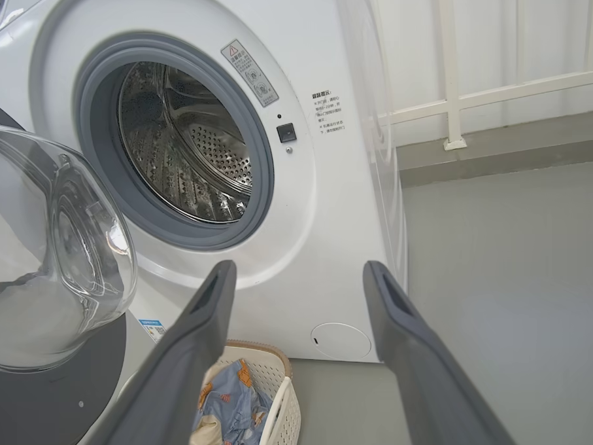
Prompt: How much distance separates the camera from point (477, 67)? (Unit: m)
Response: 0.996 metres

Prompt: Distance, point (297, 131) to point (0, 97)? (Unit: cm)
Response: 47.1 centimetres

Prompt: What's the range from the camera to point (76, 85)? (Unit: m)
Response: 0.438 metres

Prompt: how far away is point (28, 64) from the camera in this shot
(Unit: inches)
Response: 16.7 inches

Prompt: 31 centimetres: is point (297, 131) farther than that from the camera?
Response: yes

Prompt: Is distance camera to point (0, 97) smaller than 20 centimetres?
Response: no

